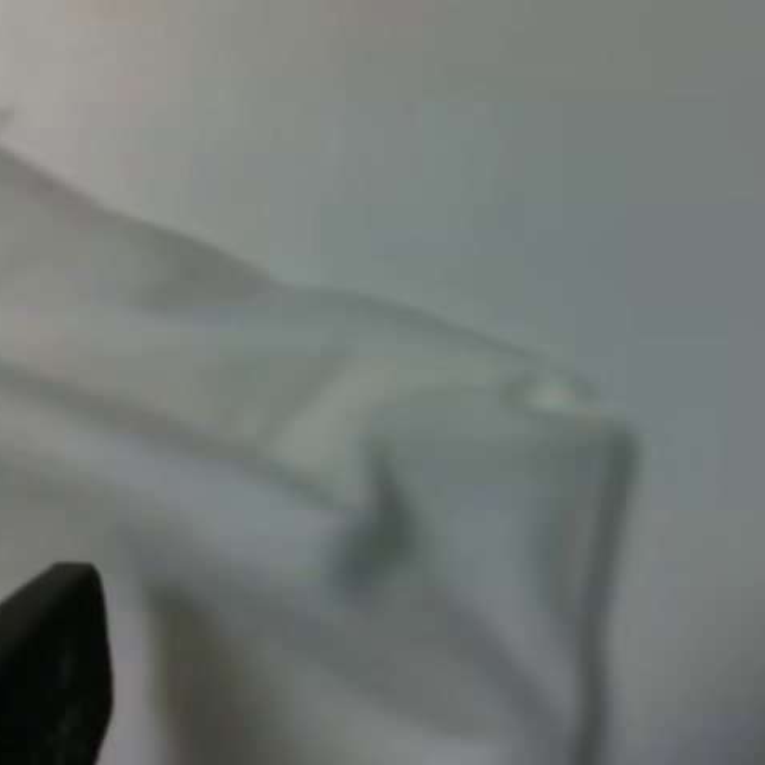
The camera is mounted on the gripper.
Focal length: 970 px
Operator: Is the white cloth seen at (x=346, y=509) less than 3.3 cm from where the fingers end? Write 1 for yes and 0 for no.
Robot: 0
